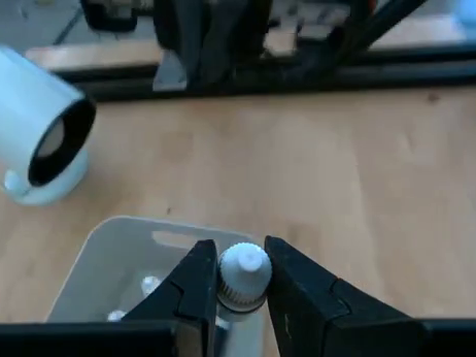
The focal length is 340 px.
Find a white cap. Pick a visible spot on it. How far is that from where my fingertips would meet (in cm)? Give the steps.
Where the fingertips would meet: at (236, 247), depth ≈ 11.0 cm
White cap: at (245, 264), depth ≈ 8.6 cm
Forward = object depth − fingertip depth = 8.6 − 11.0 = -2.4 cm
Right of the fingertips ≈ 0.0 cm
Down from the fingertips ≈ 0.0 cm
Total distance = √(forward² + right² + down²) = √((-2.4)² + 0.0² + 0.0²) = 2.4 cm
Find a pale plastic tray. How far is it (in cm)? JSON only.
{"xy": [124, 256], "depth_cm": 29.1}
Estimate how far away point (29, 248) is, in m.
0.365
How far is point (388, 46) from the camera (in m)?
0.474
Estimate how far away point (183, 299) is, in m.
0.066
